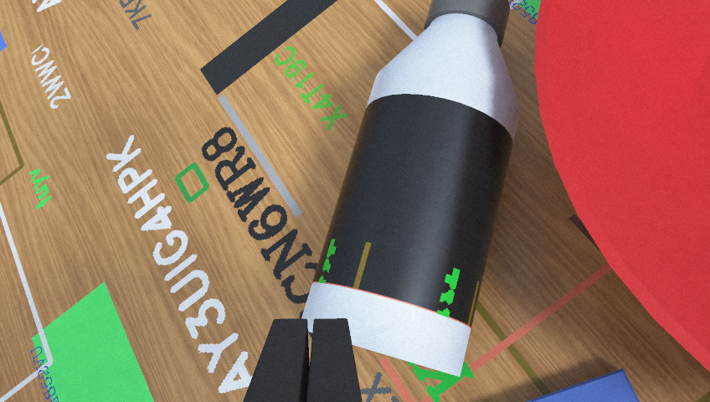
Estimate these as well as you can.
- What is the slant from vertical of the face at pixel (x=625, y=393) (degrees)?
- 90 deg.
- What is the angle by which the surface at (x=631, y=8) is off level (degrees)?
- 49 deg.
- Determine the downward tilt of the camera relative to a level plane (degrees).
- 64 deg.
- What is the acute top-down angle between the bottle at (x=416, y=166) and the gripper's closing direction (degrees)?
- 73 deg.
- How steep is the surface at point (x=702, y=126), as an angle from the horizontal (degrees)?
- 0 deg.
